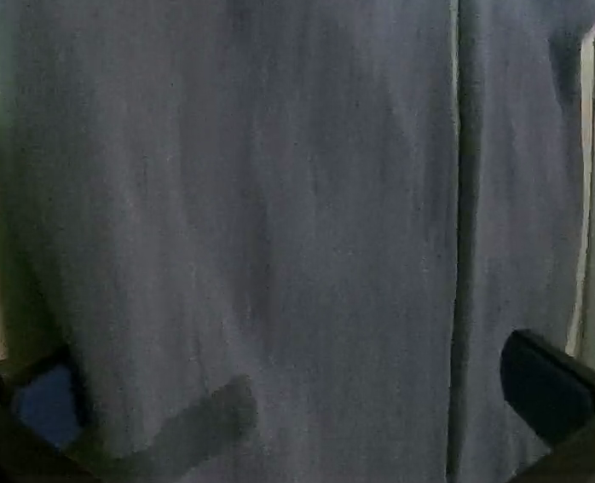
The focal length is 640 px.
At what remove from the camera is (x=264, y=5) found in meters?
0.176

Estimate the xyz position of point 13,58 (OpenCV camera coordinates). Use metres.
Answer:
(-0.058, -0.036, 0.116)

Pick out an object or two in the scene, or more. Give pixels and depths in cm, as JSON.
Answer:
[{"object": "jeans", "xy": [222, 38], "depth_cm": 16.5}]

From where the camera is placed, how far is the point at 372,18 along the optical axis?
0.221m

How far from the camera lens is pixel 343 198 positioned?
0.219m

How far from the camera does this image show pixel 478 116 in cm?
29.5

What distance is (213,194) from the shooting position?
0.552 feet

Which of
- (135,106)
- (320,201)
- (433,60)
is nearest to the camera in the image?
(135,106)

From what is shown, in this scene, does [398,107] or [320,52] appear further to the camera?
[398,107]

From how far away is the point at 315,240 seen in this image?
0.208 metres

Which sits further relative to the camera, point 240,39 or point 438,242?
point 438,242

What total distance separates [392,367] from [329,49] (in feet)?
0.437

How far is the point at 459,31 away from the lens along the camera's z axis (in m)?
0.284

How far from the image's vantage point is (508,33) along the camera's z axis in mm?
323

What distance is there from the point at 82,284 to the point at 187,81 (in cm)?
5.9

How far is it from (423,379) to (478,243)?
0.072 m

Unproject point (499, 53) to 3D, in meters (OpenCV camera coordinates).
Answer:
(0.107, -0.098, 0.314)

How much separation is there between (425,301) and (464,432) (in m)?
0.084
